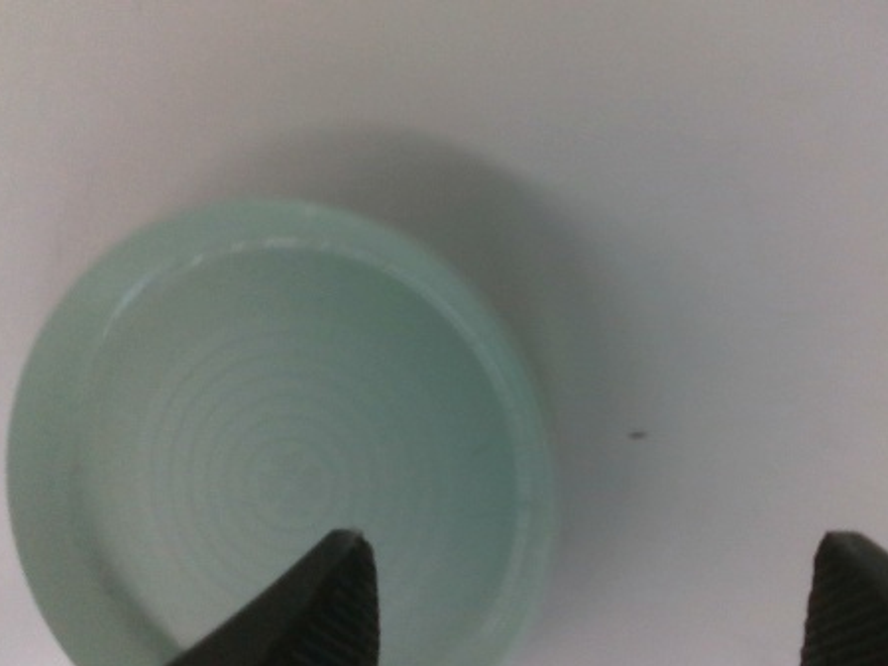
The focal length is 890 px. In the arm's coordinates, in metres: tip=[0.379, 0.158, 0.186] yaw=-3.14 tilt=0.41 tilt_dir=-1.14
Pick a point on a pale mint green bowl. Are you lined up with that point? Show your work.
Pale mint green bowl: pixel (276, 393)
Going straight down, the gripper lands at: (656, 475)
Offset right in the picture ≈ -0.124 m
Offset up in the picture ≈ 0.026 m
Picture right, in the arm's axes = (cos(yaw), sin(yaw)) = (cos(-3.14), sin(-3.14)) = (-1.000, -0.002)
Picture up, in the arm's axes = (-sin(yaw), cos(yaw)) = (0.002, -1.000)
Move = offset right × picture right + offset up × picture up = -0.124 × (-1.000, -0.002) + 0.026 × (0.002, -1.000) = (0.124, -0.026) m
Goal = tip + move = (0.379, 0.158) + (0.124, -0.026) = (0.503, 0.132) m
Length of the move = √(0.124² + (-0.026)²) = 0.127 m
Lined up (within 0.02 m)? 0.127 ≥ 0.02, so no
